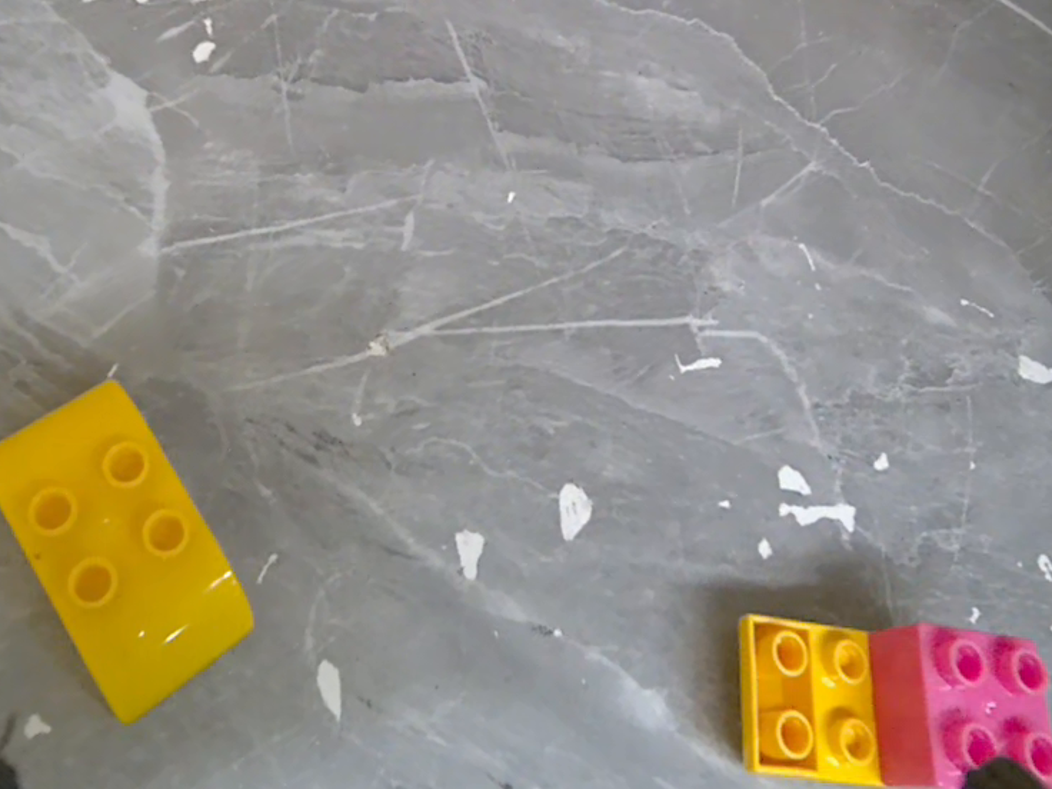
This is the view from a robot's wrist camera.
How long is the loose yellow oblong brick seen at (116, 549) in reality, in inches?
around 2.4 inches
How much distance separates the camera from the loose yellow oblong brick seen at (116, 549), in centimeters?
around 19.6 centimeters
